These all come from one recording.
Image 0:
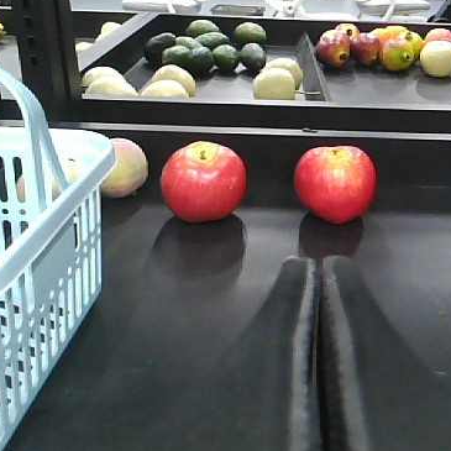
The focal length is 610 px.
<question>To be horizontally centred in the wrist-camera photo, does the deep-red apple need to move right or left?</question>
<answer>left</answer>
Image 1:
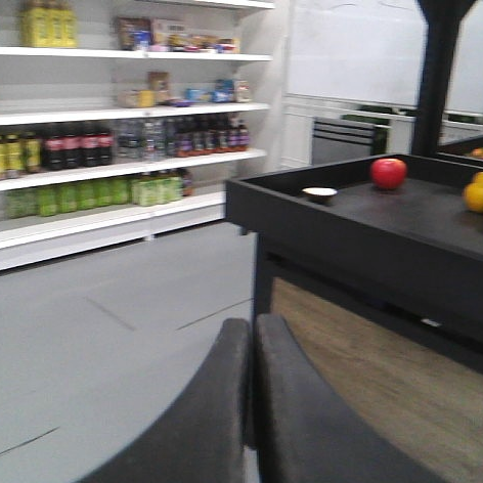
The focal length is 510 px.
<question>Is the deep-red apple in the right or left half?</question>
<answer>right</answer>
